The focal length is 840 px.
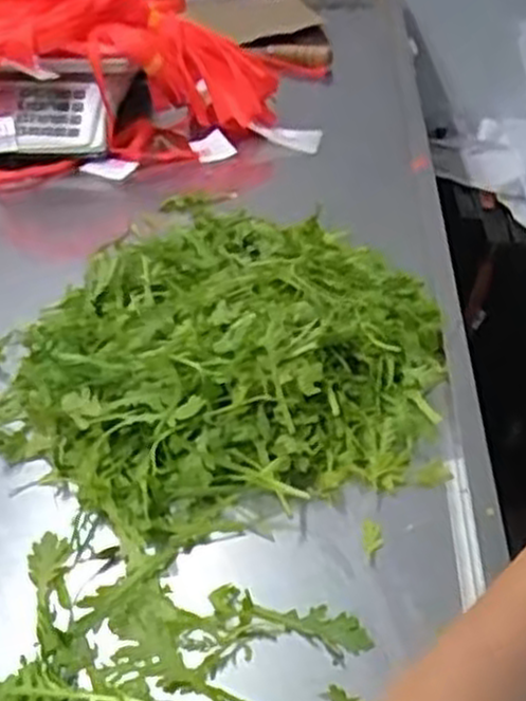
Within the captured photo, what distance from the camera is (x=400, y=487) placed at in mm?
576

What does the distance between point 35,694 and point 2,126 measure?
70.8 cm

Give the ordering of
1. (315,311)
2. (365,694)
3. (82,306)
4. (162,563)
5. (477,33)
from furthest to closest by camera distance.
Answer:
(477,33) → (82,306) → (315,311) → (162,563) → (365,694)

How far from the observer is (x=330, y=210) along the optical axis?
1.076 meters

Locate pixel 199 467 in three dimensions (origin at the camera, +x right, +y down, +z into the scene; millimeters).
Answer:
(-44, 81, 567)

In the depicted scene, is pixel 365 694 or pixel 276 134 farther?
pixel 276 134

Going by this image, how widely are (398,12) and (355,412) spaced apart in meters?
0.999

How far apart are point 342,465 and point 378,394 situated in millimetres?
73

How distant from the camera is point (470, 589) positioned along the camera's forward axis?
1.622 feet

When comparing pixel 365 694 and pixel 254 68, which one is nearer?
pixel 365 694

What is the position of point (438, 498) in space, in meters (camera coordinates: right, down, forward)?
(0.121, 0.103, 0.569)

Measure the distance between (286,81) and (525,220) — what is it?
0.450 m

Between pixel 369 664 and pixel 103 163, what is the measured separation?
0.678m

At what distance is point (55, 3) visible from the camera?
3.108 ft

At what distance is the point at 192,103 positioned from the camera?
3.333 ft

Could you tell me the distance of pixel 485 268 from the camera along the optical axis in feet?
4.280

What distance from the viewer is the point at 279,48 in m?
1.206

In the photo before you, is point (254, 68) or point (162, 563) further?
point (254, 68)

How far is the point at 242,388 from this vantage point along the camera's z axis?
0.572m

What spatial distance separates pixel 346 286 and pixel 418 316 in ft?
0.251

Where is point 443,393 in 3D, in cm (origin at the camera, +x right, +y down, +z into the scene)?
(14.5, 3.7, 67.3)

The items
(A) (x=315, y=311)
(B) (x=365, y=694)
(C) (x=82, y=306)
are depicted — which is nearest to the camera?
(B) (x=365, y=694)

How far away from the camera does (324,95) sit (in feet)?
3.652
